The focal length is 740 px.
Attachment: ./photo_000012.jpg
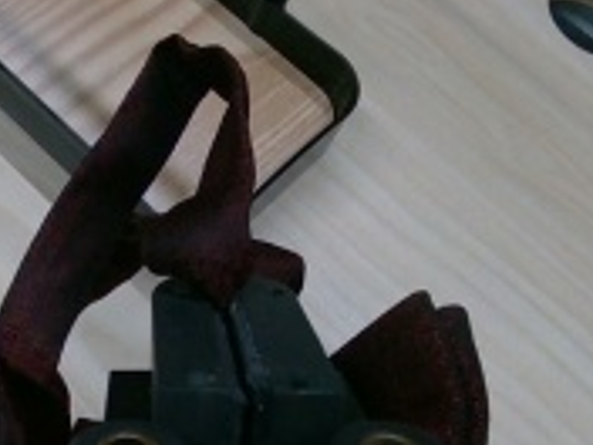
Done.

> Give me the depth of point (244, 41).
approximately 306 mm
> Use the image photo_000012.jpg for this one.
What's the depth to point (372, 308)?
approximately 279 mm
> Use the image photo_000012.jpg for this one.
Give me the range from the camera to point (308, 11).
approximately 334 mm
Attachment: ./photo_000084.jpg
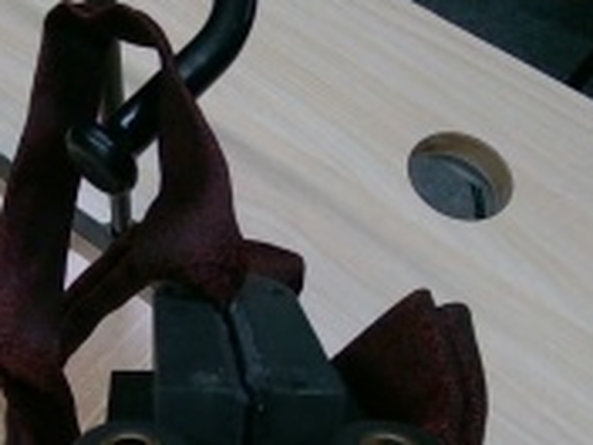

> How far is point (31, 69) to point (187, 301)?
approximately 289 mm
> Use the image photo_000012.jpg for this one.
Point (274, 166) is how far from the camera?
approximately 286 mm
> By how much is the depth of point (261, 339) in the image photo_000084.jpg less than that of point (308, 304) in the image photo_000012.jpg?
184 mm
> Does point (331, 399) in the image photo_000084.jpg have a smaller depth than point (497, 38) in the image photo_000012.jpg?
yep
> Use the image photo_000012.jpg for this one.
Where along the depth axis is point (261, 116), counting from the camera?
approximately 293 mm
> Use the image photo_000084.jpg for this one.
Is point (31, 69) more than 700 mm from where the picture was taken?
nope
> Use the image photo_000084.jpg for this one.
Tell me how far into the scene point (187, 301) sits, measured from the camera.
approximately 104 mm
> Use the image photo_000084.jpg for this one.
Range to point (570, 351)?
approximately 330 mm
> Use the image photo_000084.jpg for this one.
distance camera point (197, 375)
approximately 80 mm
